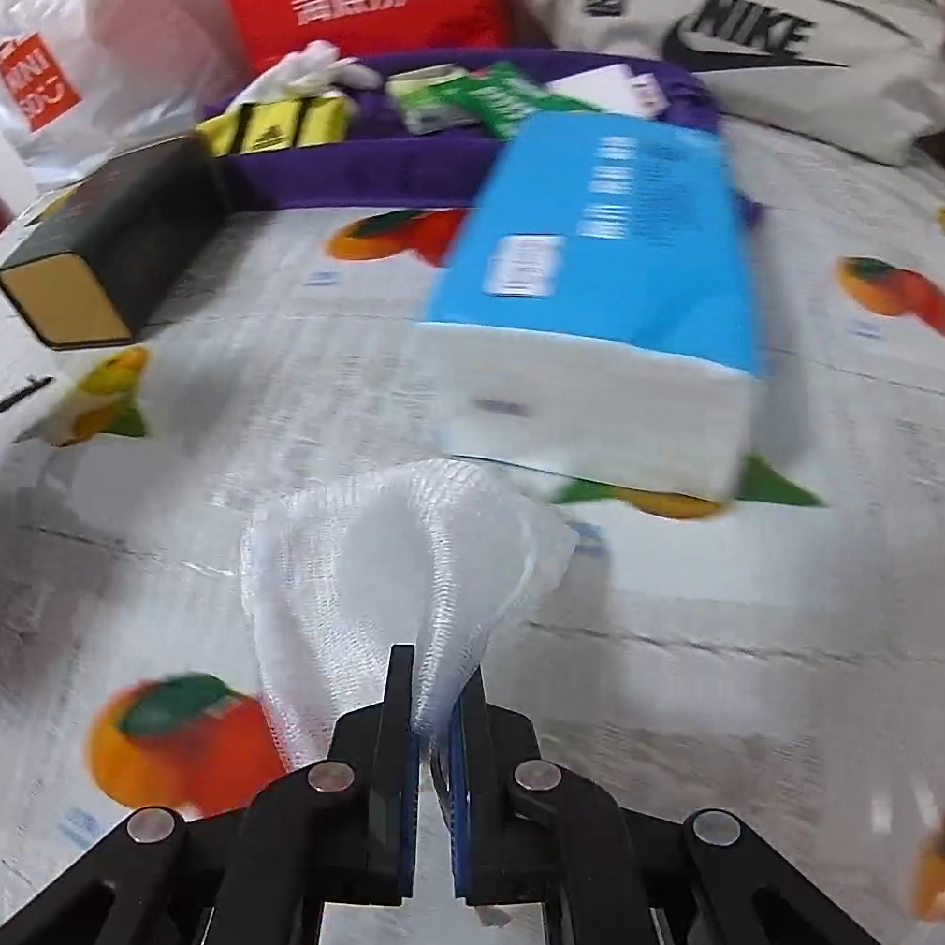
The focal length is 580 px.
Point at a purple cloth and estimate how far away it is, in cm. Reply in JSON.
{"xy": [382, 164], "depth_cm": 25.2}
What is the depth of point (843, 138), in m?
0.277
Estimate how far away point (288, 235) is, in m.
0.273
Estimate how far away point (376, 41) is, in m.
0.354
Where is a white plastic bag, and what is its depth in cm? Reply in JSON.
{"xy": [428, 557], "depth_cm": 14.2}
